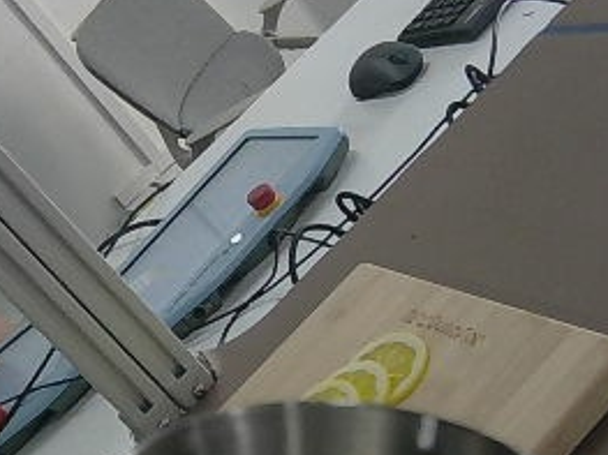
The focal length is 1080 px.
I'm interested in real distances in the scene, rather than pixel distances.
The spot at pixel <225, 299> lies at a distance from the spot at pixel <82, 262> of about 39.2 cm.
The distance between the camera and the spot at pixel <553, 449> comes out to 48.2 cm.
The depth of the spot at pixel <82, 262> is 67.0 cm.
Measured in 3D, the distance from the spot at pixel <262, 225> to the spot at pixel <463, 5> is 36.7 cm.
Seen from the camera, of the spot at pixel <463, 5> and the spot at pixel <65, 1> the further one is the spot at pixel <65, 1>.
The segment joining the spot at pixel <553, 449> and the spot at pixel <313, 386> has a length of 16.0 cm.
